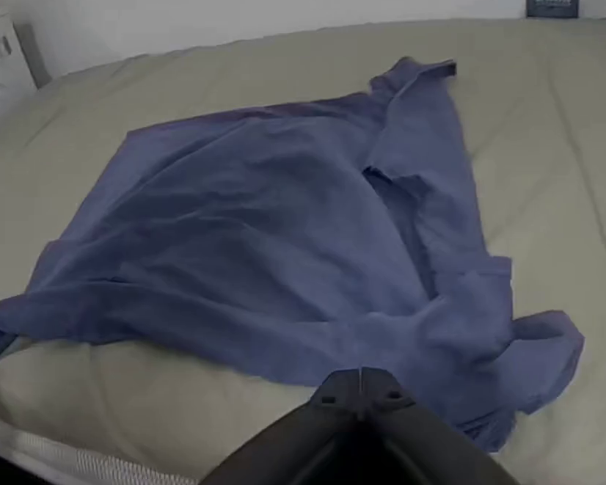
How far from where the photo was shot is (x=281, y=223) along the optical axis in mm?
424

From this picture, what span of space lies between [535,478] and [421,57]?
2.465 feet

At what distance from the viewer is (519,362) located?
22.0 cm

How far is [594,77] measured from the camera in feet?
1.803

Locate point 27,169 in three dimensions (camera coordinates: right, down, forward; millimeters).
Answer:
(-551, -127, 711)

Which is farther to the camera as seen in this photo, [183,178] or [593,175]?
[183,178]

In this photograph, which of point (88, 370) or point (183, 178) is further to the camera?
point (183, 178)

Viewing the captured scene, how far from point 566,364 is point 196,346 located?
27.6 centimetres

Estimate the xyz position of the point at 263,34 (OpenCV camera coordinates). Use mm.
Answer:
(-140, -661, 1223)

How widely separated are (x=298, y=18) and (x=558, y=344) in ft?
4.019

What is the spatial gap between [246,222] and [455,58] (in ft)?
1.790

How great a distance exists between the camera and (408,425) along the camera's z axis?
0.268ft

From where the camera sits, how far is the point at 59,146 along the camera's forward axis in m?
0.758

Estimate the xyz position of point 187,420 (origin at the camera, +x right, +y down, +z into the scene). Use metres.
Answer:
(-0.089, 0.134, 0.292)

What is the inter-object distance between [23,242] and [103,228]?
16.6 cm

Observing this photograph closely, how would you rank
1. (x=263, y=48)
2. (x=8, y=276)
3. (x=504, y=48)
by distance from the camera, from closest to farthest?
(x=8, y=276) < (x=504, y=48) < (x=263, y=48)

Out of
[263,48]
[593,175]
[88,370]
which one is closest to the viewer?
[88,370]

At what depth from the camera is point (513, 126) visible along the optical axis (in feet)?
1.610

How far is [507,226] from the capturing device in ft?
1.212

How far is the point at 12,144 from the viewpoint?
0.863m

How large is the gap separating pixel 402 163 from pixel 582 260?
22.4cm

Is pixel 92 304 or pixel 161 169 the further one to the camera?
pixel 161 169

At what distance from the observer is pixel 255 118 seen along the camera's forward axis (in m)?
0.619
